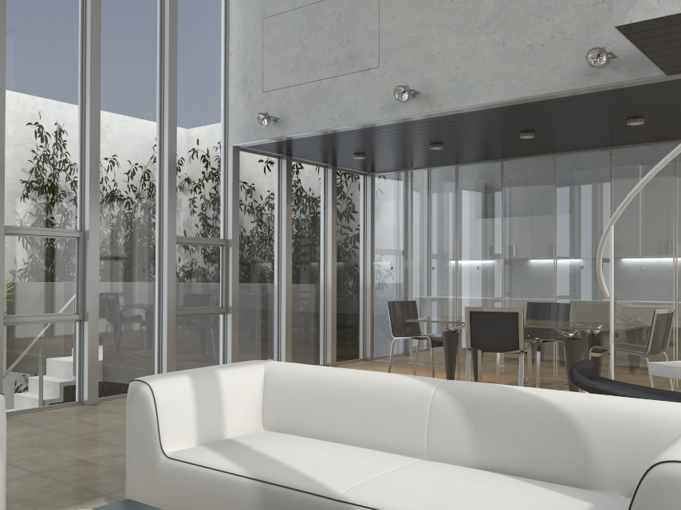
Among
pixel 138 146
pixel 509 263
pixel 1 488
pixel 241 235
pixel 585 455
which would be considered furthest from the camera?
pixel 509 263

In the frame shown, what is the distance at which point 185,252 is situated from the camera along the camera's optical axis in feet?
24.9

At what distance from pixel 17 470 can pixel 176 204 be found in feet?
12.2

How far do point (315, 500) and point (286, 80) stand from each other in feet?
18.5

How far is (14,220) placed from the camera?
6091 mm

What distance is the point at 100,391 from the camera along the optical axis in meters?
6.72

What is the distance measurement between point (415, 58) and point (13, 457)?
15.4ft

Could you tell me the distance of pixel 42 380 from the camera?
20.5 feet

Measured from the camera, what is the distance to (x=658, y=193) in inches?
310

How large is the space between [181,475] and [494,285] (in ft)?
21.2

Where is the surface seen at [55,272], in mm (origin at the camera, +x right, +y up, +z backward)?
(-2587, -163, -6380)

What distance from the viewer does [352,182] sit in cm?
1003

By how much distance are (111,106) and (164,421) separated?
175 inches

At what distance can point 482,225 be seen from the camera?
30.0ft

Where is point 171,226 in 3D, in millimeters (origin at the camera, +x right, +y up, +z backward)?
(-1747, 293, -7308)

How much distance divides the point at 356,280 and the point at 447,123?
3.66 metres

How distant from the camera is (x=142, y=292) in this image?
7135 mm

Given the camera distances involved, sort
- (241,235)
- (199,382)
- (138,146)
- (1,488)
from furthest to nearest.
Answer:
(241,235) → (138,146) → (199,382) → (1,488)

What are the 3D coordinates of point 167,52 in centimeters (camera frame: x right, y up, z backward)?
(-180, 209, -734)

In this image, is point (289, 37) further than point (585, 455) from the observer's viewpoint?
Yes

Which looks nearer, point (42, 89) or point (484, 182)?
point (42, 89)

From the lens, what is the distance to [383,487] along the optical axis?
8.90ft
